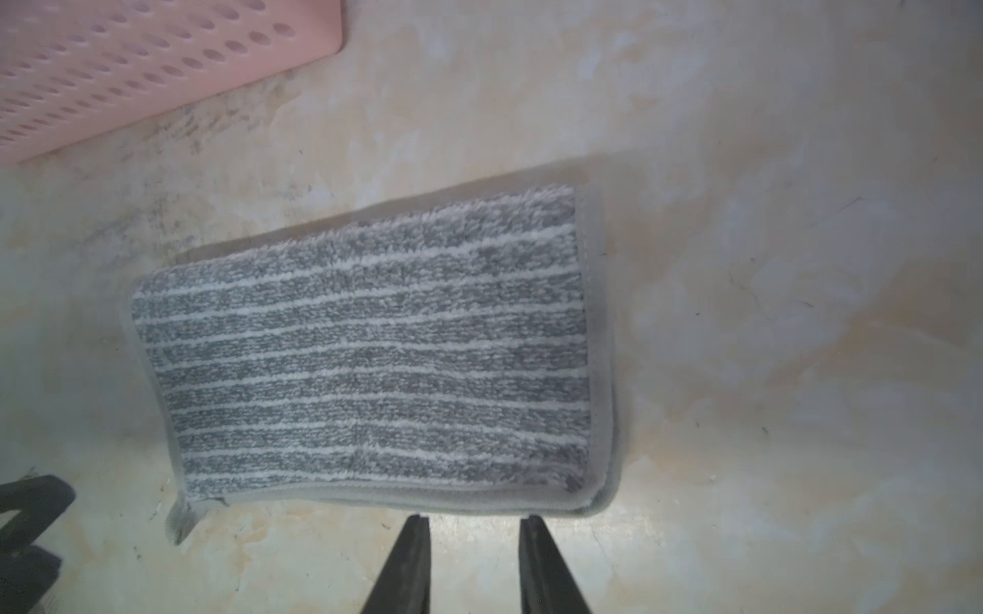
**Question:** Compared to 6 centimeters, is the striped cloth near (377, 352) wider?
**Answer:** yes

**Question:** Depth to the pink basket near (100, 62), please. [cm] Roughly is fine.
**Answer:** Maybe 17 centimeters.

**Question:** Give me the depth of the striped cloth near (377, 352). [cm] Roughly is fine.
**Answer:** Maybe 16 centimeters.

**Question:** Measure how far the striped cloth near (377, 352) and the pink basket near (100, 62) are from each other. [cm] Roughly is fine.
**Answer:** About 19 centimeters, straight-line.

